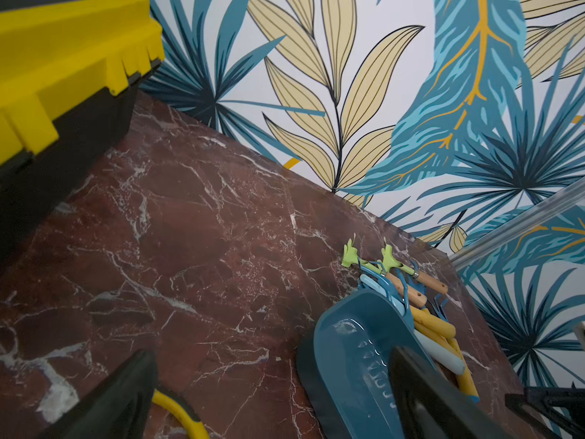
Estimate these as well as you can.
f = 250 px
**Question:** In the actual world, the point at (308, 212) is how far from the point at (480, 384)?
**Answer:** 47.4 centimetres

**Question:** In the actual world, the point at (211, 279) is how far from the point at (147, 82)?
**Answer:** 37.9 centimetres

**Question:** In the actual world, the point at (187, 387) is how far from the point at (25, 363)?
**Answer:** 12.6 centimetres

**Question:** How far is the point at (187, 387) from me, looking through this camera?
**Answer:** 22.6 centimetres

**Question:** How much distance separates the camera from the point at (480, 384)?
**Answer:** 53.2 centimetres

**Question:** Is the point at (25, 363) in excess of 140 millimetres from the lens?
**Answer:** yes

